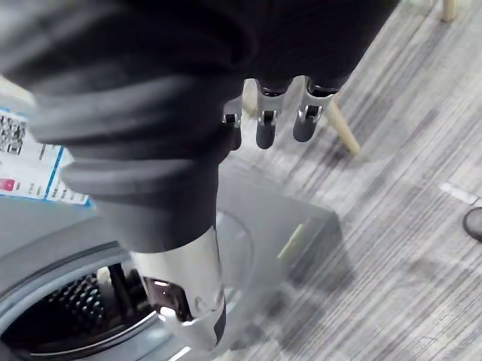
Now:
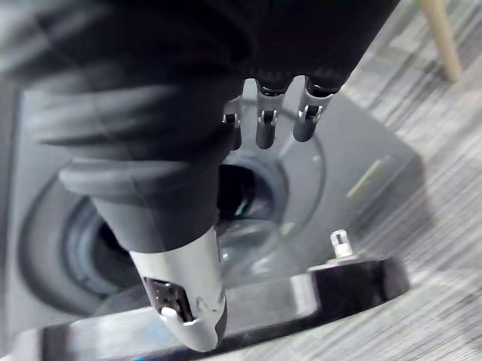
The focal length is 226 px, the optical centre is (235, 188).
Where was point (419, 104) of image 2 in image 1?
[331, 169]
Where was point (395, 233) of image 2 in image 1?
[324, 286]
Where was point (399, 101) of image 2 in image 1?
[316, 166]
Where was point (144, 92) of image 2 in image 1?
on the gripper
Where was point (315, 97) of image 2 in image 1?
on the gripper
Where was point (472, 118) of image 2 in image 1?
[372, 184]
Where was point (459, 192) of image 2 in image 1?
[370, 248]
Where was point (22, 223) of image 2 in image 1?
out of view
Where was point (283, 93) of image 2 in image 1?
on the gripper
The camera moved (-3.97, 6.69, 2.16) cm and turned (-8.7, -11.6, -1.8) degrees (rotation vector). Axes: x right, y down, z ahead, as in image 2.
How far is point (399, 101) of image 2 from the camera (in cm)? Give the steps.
Match in image 1: (316, 166)
Lens distortion: small
With the camera's turn undone = (316, 166) rotated by (8.7, 11.6, 1.8) degrees = (377, 130)
Parallax in y = 130 - 101 = 29 px
Pixels from centre = 130 - 188 = -58 px
Depth = (focal length × move down - pixels from centre × move ahead) / parallax = (226 × 6.69 - (-58) × 2.16) / 29 = (1511.94 - (-125.28)) / 29 = 1637.22 / 29 = 56.5 cm
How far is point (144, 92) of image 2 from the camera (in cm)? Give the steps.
Match in image 1: it moves with the camera, so can't triangulate
Depth ≈ 4.1 cm
